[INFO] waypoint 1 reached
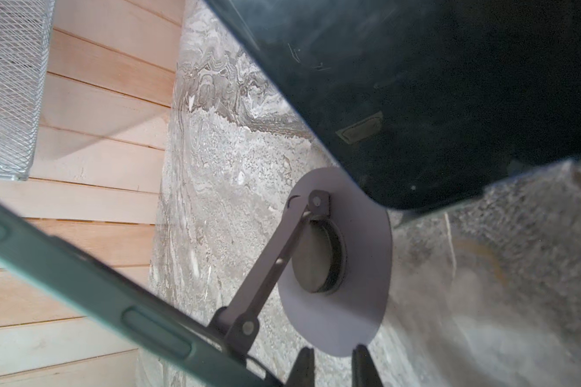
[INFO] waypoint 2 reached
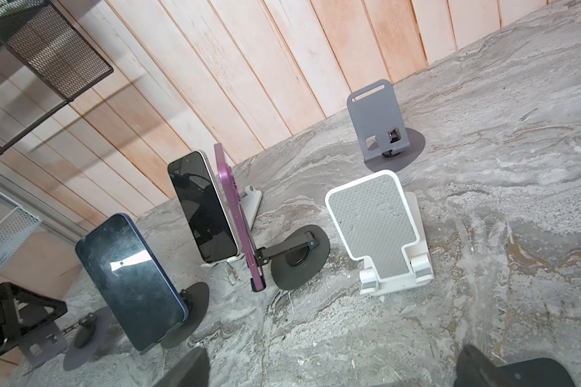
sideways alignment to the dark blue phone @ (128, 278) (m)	left by 0.236
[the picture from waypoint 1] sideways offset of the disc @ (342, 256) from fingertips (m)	right by 0.006
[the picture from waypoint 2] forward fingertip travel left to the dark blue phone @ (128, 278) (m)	0.208
